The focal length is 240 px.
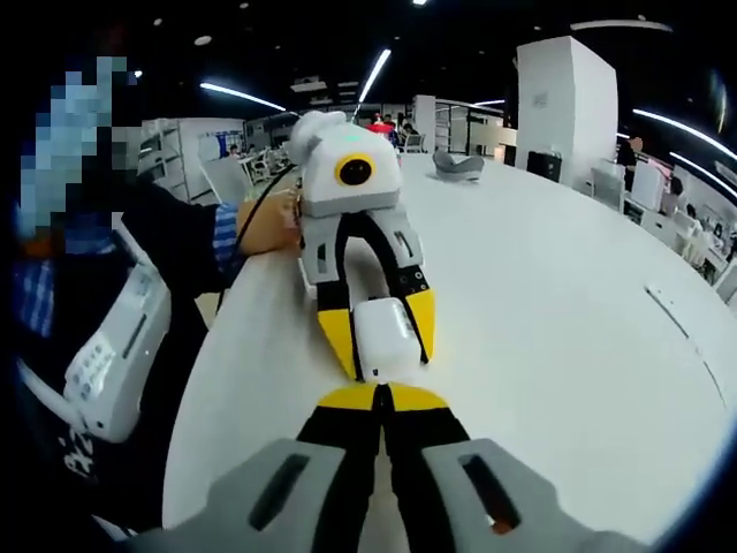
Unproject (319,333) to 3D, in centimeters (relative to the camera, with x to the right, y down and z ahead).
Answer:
(-5.1, 4.5, 19.0)

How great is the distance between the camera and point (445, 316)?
205mm

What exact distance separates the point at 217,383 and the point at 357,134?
0.726 ft

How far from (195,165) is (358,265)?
226.98 inches

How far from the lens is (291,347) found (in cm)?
17.6

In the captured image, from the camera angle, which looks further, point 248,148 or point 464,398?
point 248,148

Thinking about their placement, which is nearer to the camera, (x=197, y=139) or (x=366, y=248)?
(x=366, y=248)

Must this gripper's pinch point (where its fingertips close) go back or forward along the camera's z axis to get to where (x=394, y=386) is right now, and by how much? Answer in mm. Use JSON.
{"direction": "back", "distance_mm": 19}

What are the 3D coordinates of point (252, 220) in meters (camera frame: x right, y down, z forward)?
(-0.174, -0.078, 0.289)

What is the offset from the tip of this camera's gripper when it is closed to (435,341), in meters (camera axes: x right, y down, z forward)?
(0.030, -0.006, 0.053)

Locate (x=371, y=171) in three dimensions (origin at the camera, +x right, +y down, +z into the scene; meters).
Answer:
(-0.008, -0.082, 0.174)

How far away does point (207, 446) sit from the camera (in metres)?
0.10

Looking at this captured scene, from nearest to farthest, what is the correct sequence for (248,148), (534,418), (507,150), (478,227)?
(534,418)
(478,227)
(507,150)
(248,148)

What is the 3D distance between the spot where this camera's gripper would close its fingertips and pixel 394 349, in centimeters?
1.7

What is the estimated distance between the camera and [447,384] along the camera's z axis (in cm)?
14.8

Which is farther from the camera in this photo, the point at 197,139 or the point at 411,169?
the point at 197,139

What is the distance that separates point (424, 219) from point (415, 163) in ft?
2.68

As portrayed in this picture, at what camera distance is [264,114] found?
4.97m

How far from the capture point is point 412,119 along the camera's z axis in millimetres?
5679

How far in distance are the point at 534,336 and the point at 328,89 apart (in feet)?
23.16

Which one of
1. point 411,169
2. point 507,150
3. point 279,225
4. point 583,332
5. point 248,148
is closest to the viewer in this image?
point 583,332

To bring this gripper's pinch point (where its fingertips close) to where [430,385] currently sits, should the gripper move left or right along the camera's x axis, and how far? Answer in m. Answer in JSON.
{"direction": "right", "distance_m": 0.021}

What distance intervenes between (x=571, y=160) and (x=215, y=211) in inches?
119.53

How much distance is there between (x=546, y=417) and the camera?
113 mm

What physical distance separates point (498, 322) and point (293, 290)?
0.20 meters

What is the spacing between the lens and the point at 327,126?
0.18 m

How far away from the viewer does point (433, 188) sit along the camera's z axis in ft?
2.00
